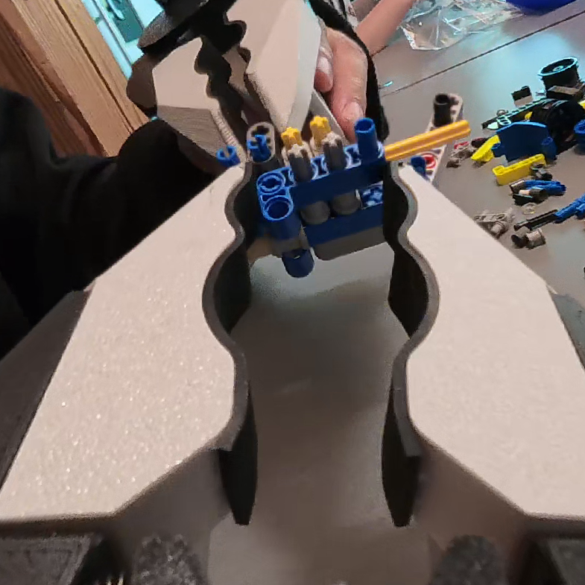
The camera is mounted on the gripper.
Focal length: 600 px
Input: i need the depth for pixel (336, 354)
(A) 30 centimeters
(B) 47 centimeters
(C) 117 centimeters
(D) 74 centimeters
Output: A
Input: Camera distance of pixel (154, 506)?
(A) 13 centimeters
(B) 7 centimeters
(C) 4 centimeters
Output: B
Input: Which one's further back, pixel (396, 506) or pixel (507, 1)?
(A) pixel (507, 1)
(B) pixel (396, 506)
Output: A
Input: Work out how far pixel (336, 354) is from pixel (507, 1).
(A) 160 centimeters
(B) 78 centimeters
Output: B
